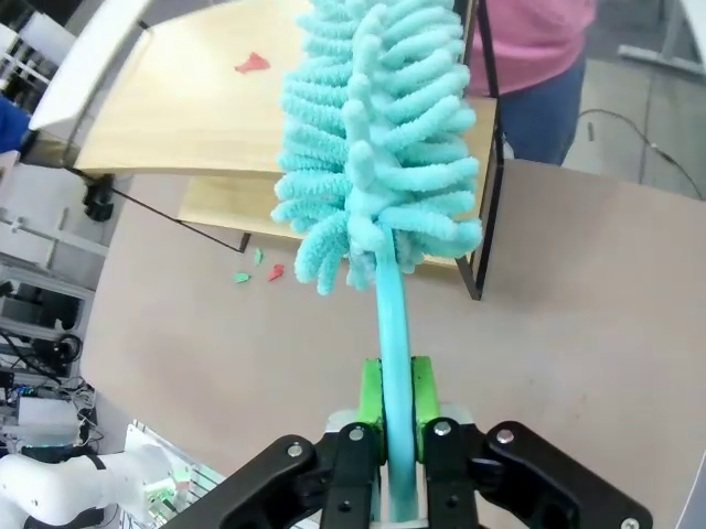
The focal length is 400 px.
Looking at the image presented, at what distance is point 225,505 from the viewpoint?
77mm

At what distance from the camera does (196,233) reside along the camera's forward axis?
2.296 feet

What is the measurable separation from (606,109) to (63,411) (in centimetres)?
291.3

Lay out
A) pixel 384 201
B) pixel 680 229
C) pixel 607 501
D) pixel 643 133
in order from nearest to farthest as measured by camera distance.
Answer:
pixel 607 501 → pixel 384 201 → pixel 680 229 → pixel 643 133

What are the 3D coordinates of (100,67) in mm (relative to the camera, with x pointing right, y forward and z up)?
(-902, 1153, 765)

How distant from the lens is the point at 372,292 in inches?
21.36

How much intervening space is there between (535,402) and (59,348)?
7.231 ft

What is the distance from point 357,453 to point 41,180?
10.946 ft

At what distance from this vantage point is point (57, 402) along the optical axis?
5.456 feet

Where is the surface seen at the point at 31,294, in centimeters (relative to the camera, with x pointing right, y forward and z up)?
(-175.9, 176.9, -11.7)

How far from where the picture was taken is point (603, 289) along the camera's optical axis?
432mm

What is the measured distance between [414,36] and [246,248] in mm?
553

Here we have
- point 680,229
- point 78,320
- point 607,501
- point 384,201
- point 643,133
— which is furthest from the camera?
point 78,320

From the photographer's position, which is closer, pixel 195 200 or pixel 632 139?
pixel 195 200

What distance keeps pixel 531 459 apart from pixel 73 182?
311.4 cm

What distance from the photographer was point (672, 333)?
1.248 feet

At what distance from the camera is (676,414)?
354mm

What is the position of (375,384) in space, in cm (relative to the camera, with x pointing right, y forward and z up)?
(1.0, 12.9, -3.6)

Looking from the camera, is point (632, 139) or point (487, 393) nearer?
point (487, 393)

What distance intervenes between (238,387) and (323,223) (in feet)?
1.702

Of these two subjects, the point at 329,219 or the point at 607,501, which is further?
the point at 329,219

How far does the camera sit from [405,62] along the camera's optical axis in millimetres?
131

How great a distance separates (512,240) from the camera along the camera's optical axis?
1.613ft
